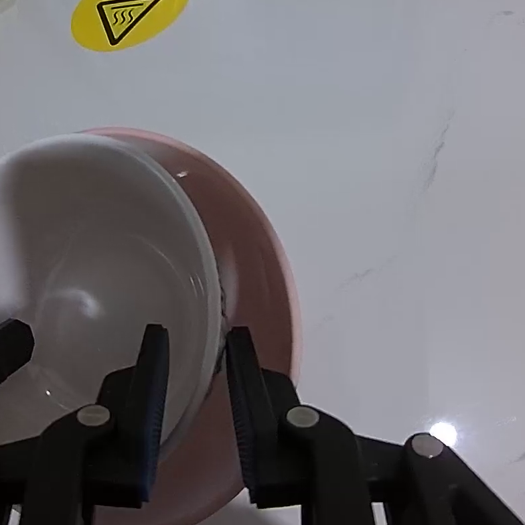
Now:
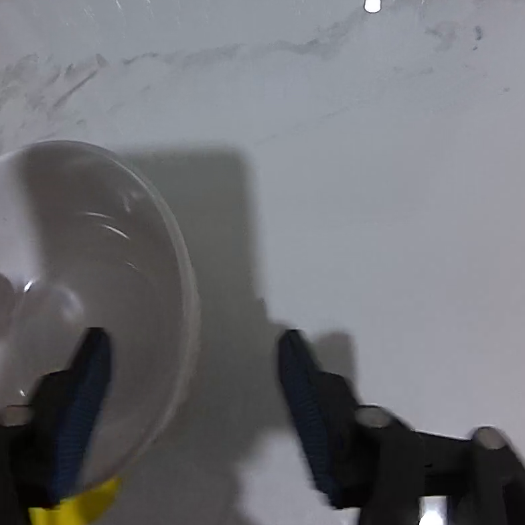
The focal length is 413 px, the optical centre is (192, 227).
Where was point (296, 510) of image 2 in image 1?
out of view
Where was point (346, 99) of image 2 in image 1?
out of view
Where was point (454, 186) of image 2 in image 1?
out of view
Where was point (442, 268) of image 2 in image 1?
out of view
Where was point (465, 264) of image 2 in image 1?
out of view
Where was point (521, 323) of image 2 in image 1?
out of view
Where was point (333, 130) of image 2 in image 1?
out of view
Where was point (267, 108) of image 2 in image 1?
out of view
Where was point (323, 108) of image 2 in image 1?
out of view
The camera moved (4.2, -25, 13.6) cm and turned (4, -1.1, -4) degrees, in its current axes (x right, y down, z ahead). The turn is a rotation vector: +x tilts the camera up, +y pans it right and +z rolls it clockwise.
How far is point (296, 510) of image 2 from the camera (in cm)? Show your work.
Same point in image 1: out of view, so can't triangulate
Depth ~ 12.4 cm
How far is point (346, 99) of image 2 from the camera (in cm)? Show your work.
Same point in image 1: out of view, so can't triangulate
Depth ~ 18.0 cm
